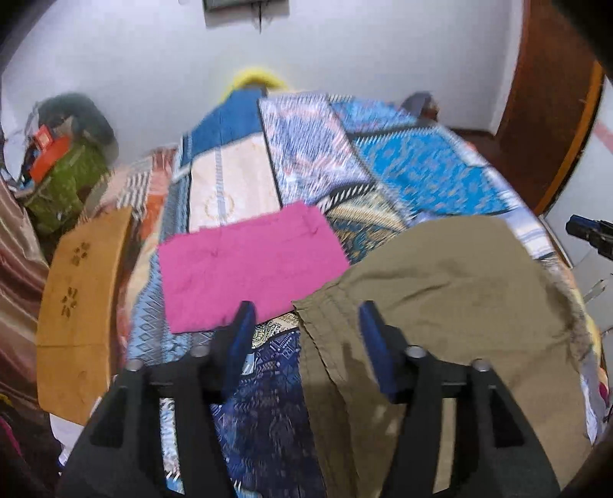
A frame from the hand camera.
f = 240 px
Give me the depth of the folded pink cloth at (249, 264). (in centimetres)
approx. 32.3 centimetres
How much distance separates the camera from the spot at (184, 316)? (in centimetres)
approx. 27.6 centimetres
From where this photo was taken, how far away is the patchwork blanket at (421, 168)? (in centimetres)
approx. 37.8 centimetres
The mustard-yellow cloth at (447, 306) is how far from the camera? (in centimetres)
approx. 17.9 centimetres
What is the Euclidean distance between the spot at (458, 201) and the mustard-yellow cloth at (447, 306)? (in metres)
approx. 0.238 metres
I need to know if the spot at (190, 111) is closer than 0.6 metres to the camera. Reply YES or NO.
NO
